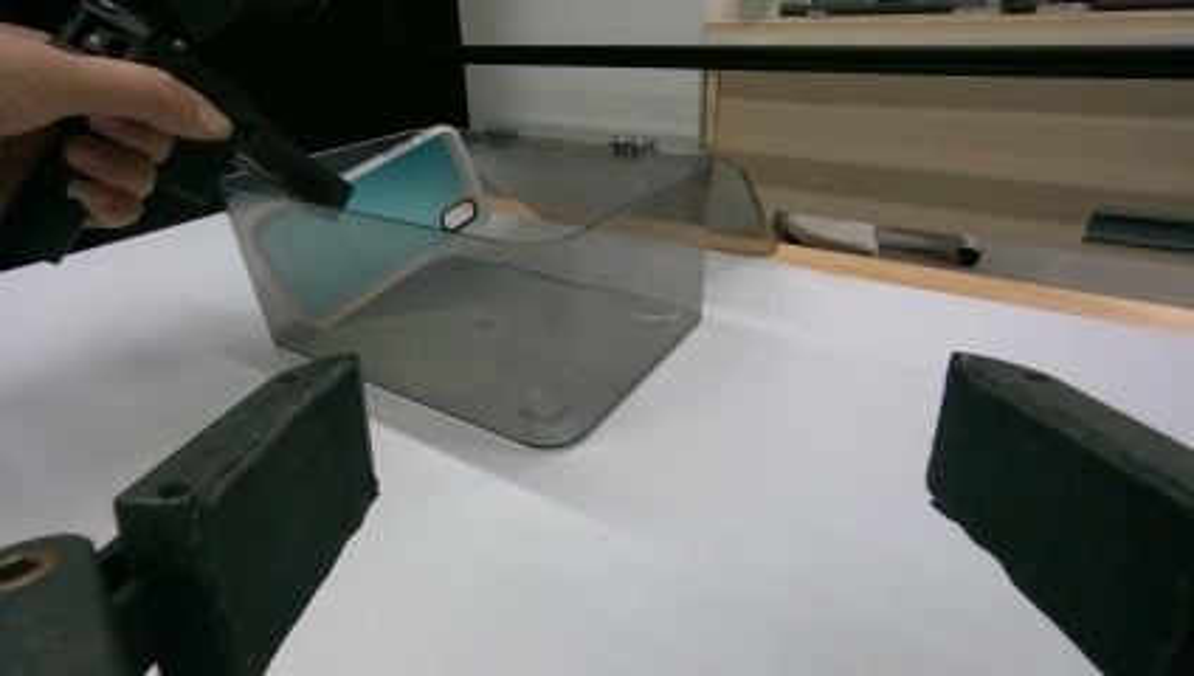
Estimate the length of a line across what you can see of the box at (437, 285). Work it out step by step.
True span ≈ 25.0 cm
Edges: (253, 277), (700, 298)
Span in the image = √((700 - 253)² + (298 - 277)²) = 447 px
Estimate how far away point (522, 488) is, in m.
0.252
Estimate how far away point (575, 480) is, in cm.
25.6
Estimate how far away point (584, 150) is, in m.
0.386
